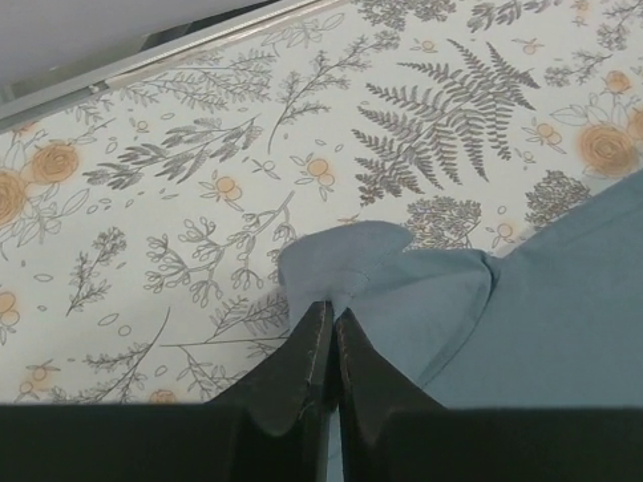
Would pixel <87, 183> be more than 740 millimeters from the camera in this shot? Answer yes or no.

No

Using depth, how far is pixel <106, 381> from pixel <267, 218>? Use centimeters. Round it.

13 centimeters

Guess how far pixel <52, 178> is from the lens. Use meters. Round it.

0.32 meters

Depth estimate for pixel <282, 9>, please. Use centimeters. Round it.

37 centimeters

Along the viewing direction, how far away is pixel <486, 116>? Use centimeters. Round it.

35 centimeters

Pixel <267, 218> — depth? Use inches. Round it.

12 inches

